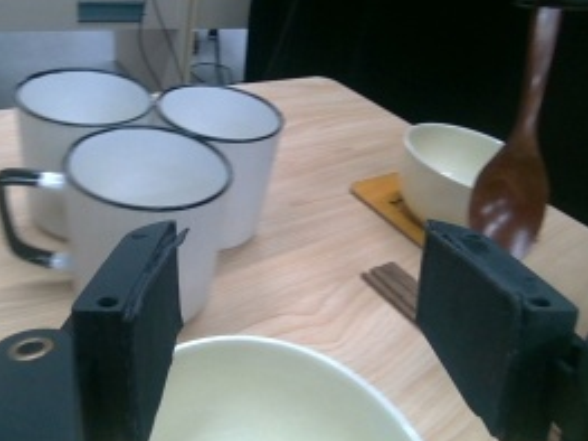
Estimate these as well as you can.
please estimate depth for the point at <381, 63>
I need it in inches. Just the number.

59.0

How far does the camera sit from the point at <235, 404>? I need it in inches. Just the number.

7.6

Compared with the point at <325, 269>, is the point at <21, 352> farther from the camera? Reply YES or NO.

NO

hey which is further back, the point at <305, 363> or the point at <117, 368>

point at <305, 363>

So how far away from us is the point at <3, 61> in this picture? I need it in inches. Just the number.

71.3

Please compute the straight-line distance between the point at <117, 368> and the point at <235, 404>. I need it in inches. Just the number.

5.4

